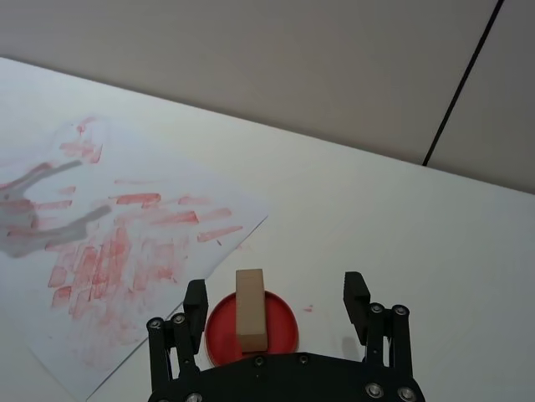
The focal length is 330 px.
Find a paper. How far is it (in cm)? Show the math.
Pixel: (112, 219)
Edges: (9, 314), (169, 152)
Span in the image = √((169 − 9)² + (314 − 152)²) = 228 px
True span ≈ 20.6 cm
Distance from the camera = focal length × true span ÷ span in the image = 330 × 20.6 ÷ 228 = 29.8 cm
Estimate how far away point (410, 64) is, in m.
0.335
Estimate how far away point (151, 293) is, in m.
0.256
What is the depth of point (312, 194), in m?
0.336
